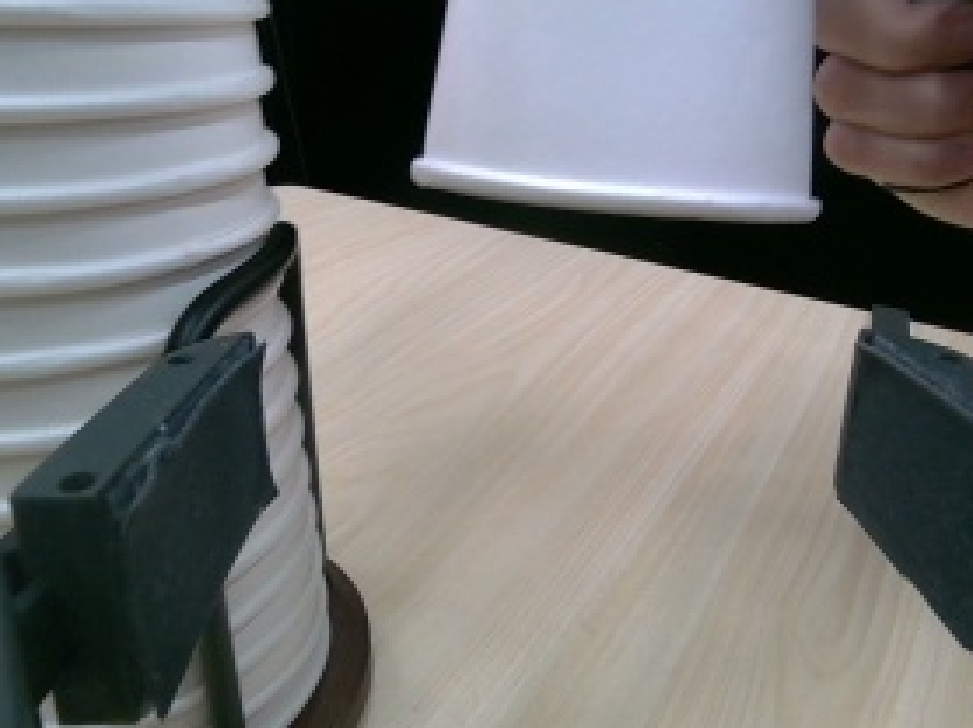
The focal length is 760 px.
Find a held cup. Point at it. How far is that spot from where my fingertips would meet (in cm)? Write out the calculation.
Where the fingertips would meet: pixel (544, 376), depth ≈ 11.4 cm
Held cup: pixel (621, 47), depth ≈ 13.2 cm
Ahead = object depth - fingertip depth = 13.2 - 11.4 = 1.8 cm
Right of the fingertips ≈ 1.5 cm
Down from the fingertips ≈ -5.6 cm
Distance = sqrt(ahead^2 + right^2 + down^2) = sqrt(1.8^2 + 1.5^2 + (-5.6)^2) = 6.1 cm
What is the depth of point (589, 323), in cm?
44.1
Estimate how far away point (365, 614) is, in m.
0.221
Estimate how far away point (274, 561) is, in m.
0.172
